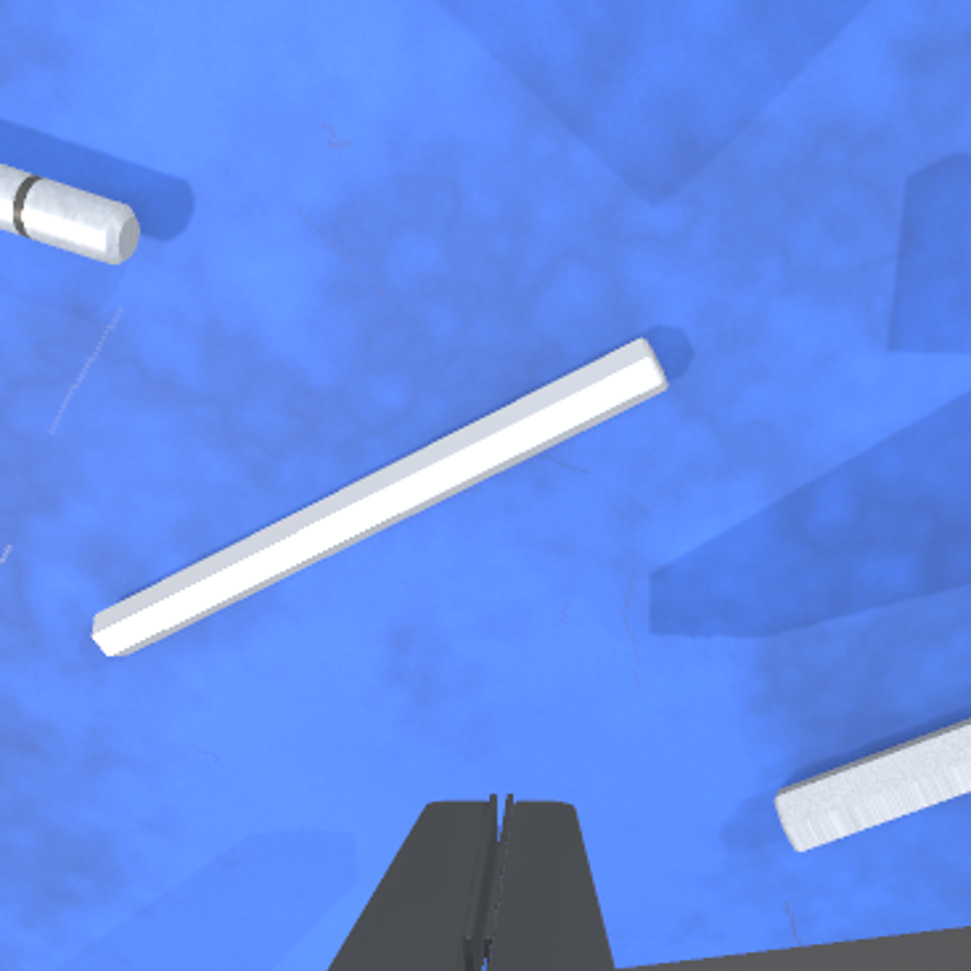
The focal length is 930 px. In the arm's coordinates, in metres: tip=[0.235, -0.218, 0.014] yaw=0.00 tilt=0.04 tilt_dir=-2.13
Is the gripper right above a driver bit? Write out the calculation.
Driver bit: pixel (384, 498)
Where the gripper would land: (532, 666)
Gap right in the picture ≈ -0.017 m
Gap up in the picture ≈ 0.025 m
Picture right, in the arm's axes = (cos(yaw), sin(yaw)) = (cos(0.00), sin(0.00)) = (1.000, 0.000)
Picture up, in the arm's axes = (-sin(yaw), cos(yaw)) = (0.000, 1.000)
Move = gap right * picture right + gap up * picture up = -0.017 * (1.000, 0.000) + 0.025 * (0.000, 1.000) = (-0.017, 0.025) m
Goal = tip + move = (0.235, -0.218) + (-0.017, 0.025) = (0.218, -0.193) m
Length of the move = sqrt((-0.017)^2 + 0.025^2) = 0.030 m
Lined up (within 0.02 m)? 0.030 >= 0.02, so no
